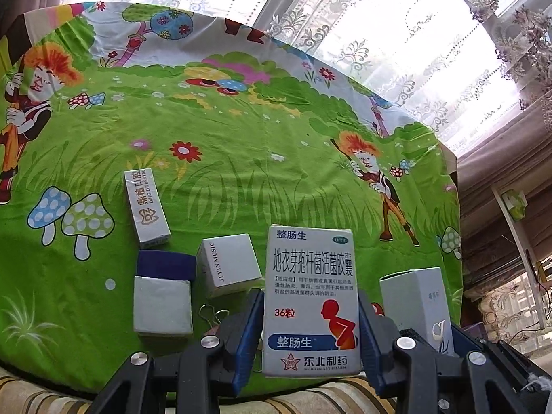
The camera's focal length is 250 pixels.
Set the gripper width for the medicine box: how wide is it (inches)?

1.6in.

